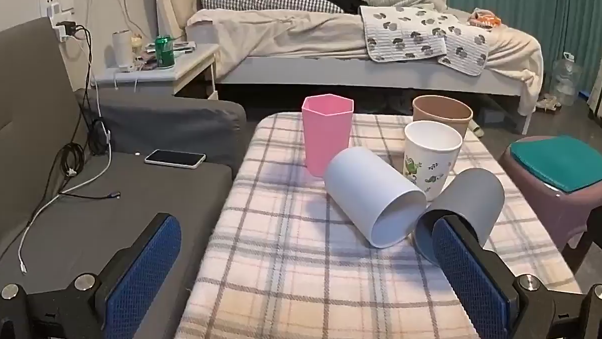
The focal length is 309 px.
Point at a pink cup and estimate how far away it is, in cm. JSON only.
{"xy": [326, 132], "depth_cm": 36.8}
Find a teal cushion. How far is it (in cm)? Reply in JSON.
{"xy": [560, 170], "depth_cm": 46.5}
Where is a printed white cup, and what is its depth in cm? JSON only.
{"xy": [430, 154], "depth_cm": 31.8}
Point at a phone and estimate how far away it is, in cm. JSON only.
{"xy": [175, 158], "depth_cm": 78.4}
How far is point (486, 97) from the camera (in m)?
1.880
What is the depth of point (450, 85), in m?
1.464
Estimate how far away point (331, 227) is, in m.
0.320
